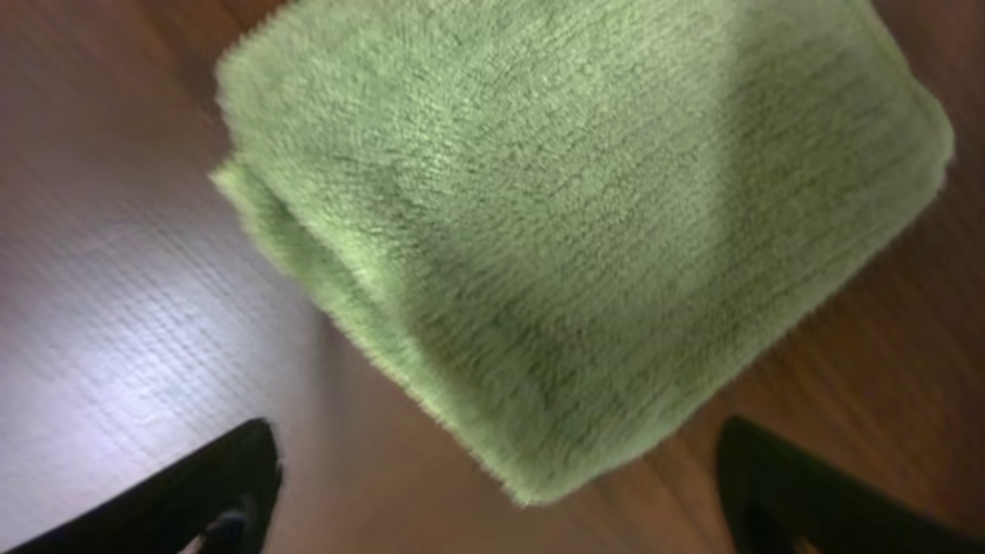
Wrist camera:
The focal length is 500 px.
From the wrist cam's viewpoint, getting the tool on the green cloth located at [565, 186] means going up.
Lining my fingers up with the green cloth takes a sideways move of 0.02 m to the right.
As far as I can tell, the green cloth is 0.13 m from the camera.
